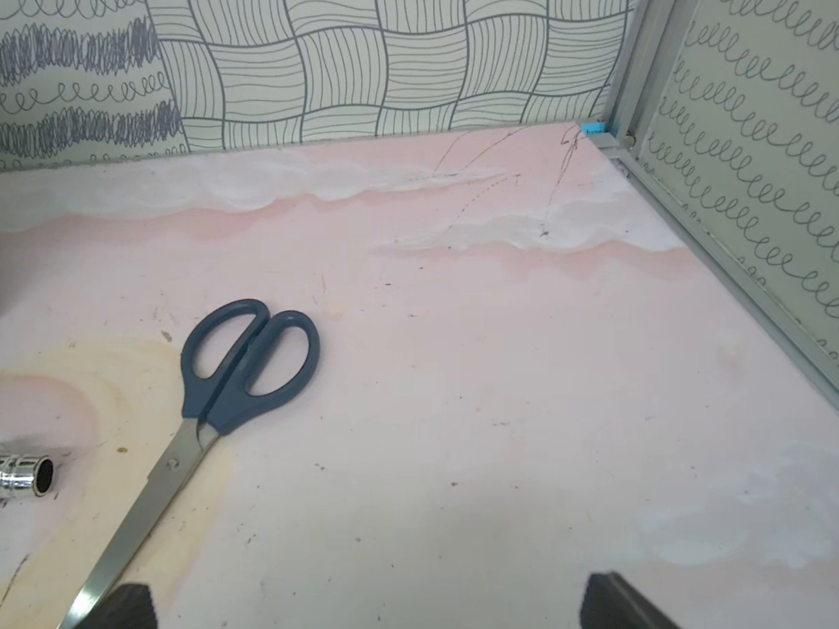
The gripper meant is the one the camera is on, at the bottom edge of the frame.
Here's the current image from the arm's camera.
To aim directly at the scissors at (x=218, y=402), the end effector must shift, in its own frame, down.
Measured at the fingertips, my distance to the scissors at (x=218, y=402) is 135 mm.
